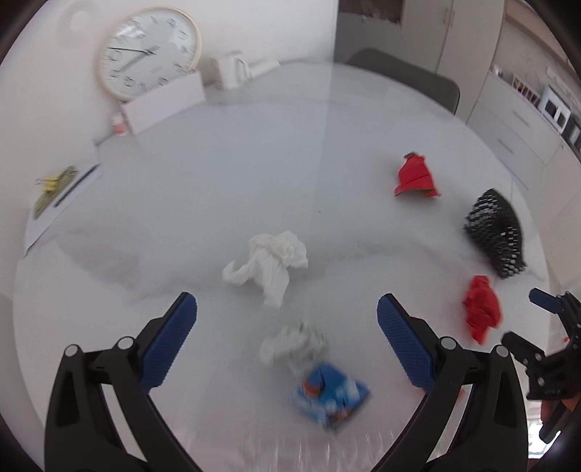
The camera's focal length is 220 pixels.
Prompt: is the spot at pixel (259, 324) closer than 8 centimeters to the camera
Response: No

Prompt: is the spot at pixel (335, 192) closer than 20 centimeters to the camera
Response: No

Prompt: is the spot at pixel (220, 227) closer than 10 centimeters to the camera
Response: No

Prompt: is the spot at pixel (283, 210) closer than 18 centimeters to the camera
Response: No

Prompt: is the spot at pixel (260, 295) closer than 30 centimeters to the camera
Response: Yes

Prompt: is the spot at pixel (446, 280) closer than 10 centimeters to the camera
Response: No

